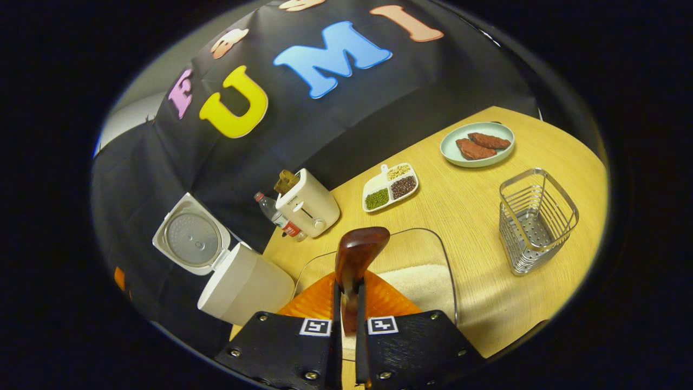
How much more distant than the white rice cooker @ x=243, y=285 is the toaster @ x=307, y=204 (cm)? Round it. by 20 cm
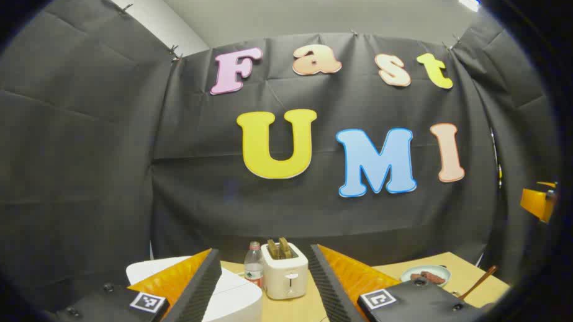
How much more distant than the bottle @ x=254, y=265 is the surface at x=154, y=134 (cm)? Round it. by 36 cm
